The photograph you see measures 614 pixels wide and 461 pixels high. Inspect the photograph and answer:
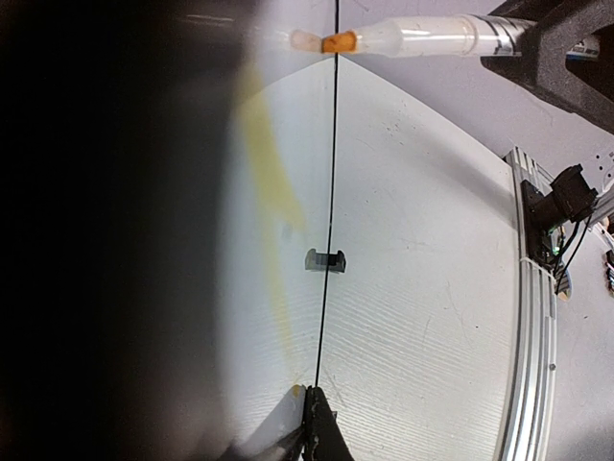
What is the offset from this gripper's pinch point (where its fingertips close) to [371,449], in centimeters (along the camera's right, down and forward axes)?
(7.0, 16.6, 16.7)

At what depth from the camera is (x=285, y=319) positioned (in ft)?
0.980

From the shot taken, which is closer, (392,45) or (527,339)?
(392,45)

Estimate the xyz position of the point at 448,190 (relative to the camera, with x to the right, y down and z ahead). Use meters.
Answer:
(0.231, -0.052, 0.467)

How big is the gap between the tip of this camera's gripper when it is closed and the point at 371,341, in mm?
243

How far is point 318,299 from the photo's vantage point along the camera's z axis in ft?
1.045

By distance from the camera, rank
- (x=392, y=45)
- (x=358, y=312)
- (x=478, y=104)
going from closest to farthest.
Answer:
(x=392, y=45), (x=358, y=312), (x=478, y=104)

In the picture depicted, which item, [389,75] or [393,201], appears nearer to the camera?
[393,201]

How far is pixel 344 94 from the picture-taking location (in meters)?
0.498

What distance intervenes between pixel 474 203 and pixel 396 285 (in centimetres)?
23.4

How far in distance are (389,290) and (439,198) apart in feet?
0.608

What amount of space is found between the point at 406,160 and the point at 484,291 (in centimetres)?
22.2

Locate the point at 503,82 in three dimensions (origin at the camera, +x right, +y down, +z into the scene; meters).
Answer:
(0.408, -0.284, 0.522)

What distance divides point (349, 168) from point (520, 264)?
1.073ft

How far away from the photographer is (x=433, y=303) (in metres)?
0.361

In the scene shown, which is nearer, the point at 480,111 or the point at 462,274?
the point at 462,274

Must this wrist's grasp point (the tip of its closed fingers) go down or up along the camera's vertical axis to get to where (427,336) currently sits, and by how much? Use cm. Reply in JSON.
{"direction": "down", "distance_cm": 7.5}

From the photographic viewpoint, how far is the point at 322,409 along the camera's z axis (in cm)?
7.4

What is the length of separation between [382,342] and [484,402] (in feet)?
0.560

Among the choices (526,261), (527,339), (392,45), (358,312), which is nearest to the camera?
(392,45)

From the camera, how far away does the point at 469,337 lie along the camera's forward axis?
353mm

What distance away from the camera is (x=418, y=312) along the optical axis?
0.348 metres

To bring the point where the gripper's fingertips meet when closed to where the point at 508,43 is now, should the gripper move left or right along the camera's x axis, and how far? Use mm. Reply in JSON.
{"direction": "right", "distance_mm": 48}

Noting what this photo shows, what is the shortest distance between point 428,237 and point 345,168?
0.464ft

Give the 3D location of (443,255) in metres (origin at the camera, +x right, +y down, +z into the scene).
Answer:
(0.190, 0.041, 0.399)

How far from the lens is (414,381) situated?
0.306m

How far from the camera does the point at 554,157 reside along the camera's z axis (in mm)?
587
